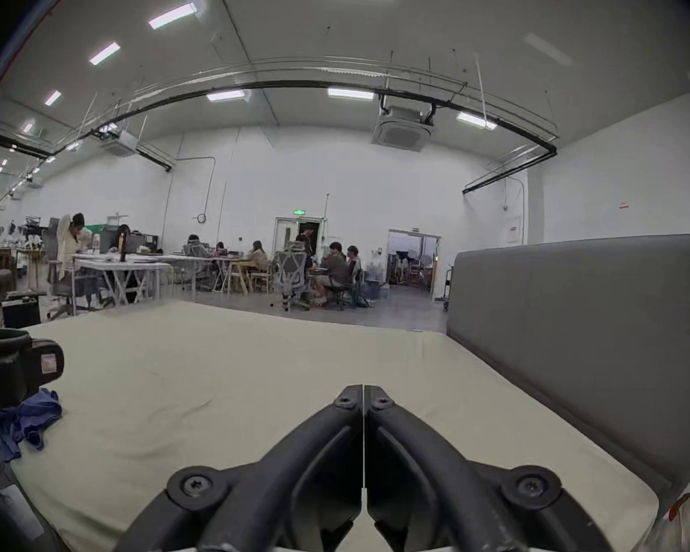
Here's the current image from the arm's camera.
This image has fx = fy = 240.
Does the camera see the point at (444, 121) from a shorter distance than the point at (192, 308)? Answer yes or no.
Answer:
No
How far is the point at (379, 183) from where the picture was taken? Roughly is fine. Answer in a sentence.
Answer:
The camera's distance to the point at (379, 183) comes out to 717 cm.
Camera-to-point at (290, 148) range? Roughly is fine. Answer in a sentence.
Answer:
In camera coordinates, the point at (290, 148) has a depth of 704 cm.
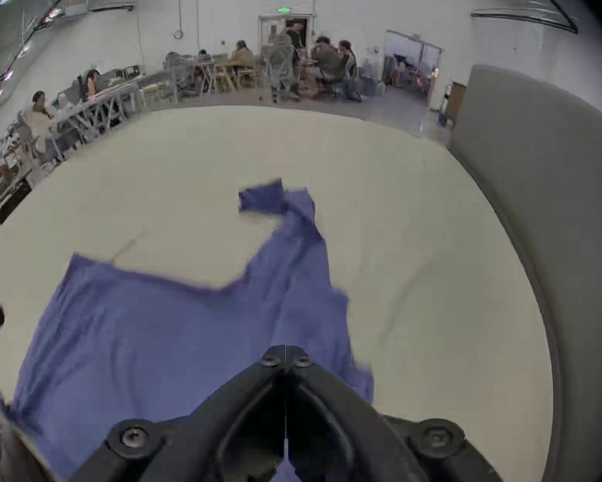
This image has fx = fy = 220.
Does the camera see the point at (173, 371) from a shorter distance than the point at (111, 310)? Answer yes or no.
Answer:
Yes
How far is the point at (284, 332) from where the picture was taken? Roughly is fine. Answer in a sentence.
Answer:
The camera's distance to the point at (284, 332) comes out to 27 cm.
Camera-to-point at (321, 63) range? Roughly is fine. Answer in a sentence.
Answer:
In camera coordinates, the point at (321, 63) has a depth of 298 cm.
